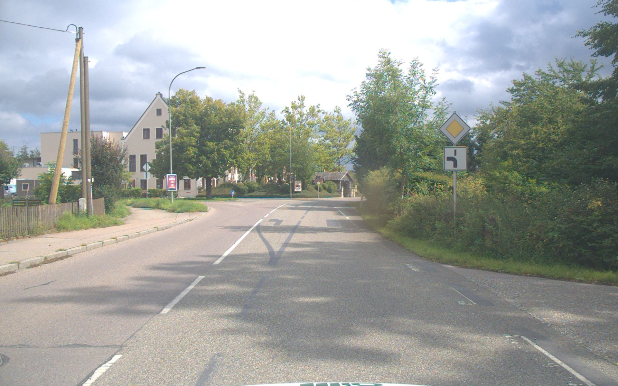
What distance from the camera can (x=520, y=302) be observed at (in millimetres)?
7319

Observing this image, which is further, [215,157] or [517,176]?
[215,157]

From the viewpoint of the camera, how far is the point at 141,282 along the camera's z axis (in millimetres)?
8613

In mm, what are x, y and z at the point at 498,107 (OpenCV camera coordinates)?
(8527, -3649, 24067)

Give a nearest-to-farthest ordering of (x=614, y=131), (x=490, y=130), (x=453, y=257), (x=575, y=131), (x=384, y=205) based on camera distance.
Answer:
1. (x=453, y=257)
2. (x=614, y=131)
3. (x=575, y=131)
4. (x=384, y=205)
5. (x=490, y=130)

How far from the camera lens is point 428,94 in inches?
782

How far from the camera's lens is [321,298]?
289 inches

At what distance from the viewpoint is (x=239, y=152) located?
55259mm

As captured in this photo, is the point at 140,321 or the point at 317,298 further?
the point at 317,298

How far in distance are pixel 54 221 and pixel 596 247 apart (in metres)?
16.2

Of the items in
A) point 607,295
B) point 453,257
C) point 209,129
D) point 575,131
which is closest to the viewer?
point 607,295

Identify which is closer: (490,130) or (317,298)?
(317,298)

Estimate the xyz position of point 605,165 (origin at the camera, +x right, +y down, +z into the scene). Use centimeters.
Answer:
(776, -62, 1381)

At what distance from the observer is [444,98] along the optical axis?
2077cm

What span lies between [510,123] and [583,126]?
7.23 meters

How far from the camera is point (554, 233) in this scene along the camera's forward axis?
10.4 m

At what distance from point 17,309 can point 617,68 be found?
1651 cm

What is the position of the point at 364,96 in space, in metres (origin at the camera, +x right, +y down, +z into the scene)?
(1.89, -3.33, 19.42)

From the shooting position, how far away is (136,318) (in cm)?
608

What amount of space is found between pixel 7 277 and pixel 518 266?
30.9 feet

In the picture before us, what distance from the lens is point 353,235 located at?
18381 millimetres

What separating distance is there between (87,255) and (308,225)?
11631 millimetres

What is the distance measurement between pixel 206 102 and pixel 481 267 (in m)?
51.9
